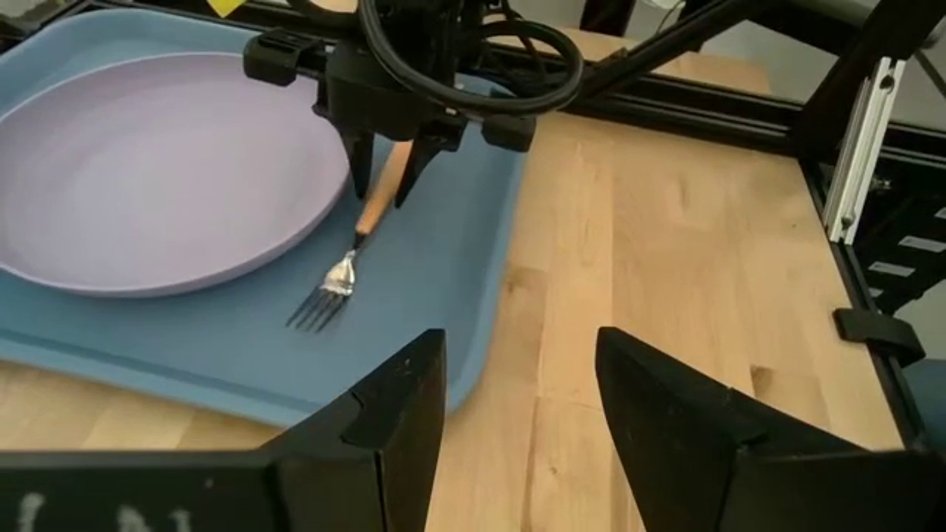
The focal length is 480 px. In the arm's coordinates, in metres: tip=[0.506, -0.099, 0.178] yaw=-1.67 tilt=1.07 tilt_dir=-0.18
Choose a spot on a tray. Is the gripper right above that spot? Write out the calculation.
Tray: at (444, 281)
Spot straight below the gripper: below the picture
Error right in the picture ≈ -0.012 m
Error up in the picture ≈ 0.151 m
Picture right, in the arm's axes = (cos(yaw), sin(yaw)) = (cos(-1.67), sin(-1.67)) = (-0.099, -0.995)
Picture up, in the arm's axes = (-sin(yaw), cos(yaw)) = (0.995, -0.099)
Move = error right × picture right + error up × picture up = -0.012 × (-0.099, -0.995) + 0.151 × (0.995, -0.099) = (0.151, -0.003) m
New position = tip + move = (0.506, -0.099) + (0.151, -0.003) = (0.657, -0.102) m
Distance to move = √(0.151² + (-0.003)²) = 0.151 m
Lined up (within 0.02 m)? 0.151 ≥ 0.02, so no
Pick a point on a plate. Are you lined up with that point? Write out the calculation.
Plate: at (148, 163)
Spot straight below the gripper: below the picture
Error right in the picture ≈ -0.239 m
Error up in the picture ≈ 0.238 m
Picture right, in the arm's axes = (cos(yaw), sin(yaw)) = (cos(-1.67), sin(-1.67)) = (-0.099, -0.995)
Picture up, in the arm's axes = (-sin(yaw), cos(yaw)) = (0.995, -0.099)
Move = error right × picture right + error up × picture up = -0.239 × (-0.099, -0.995) + 0.238 × (0.995, -0.099) = (0.260, 0.214) m
New position = tip + move = (0.506, -0.099) + (0.260, 0.214) = (0.766, 0.115) m
Distance to move = √(0.260² + 0.214²) = 0.337 m
Lined up (within 0.02 m)? 0.337 ≥ 0.02, so no
